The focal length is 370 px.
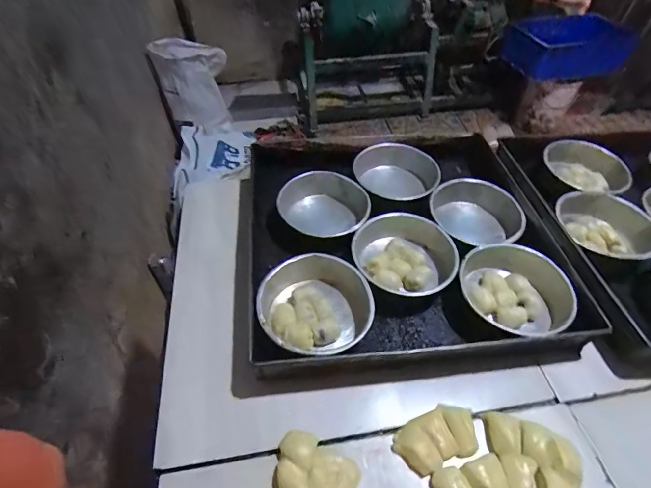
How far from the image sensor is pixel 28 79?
35.84 inches

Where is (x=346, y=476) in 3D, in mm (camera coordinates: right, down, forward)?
(22, 248, 399)

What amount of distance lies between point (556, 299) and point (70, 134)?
1.335 meters

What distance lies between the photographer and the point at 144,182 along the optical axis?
1.481m

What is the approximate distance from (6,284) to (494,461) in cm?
84.7

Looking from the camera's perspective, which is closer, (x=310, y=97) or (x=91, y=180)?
(x=91, y=180)

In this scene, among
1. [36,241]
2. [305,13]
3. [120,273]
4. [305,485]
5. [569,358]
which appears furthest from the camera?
[305,13]

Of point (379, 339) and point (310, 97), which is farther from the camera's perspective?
point (310, 97)

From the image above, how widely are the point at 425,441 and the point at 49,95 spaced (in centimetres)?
118.8

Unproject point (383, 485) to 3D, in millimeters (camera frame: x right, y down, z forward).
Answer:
(64, 266, 413)

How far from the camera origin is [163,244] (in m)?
1.421

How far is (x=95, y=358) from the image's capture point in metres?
0.952

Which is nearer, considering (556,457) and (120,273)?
(556,457)

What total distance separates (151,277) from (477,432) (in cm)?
131.0

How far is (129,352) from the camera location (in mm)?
1084

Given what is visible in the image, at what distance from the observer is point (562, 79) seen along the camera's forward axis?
227.9cm

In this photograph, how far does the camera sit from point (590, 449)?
0.442 metres

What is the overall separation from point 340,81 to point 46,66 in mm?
1990

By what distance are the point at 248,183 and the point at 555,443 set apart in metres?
0.585

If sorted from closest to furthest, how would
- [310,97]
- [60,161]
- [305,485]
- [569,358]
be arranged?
[305,485]
[569,358]
[60,161]
[310,97]

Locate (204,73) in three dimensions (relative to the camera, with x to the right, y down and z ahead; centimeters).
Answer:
(-57.1, -80.3, 176.7)

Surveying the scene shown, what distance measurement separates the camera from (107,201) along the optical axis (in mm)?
1332

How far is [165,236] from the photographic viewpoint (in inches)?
55.65
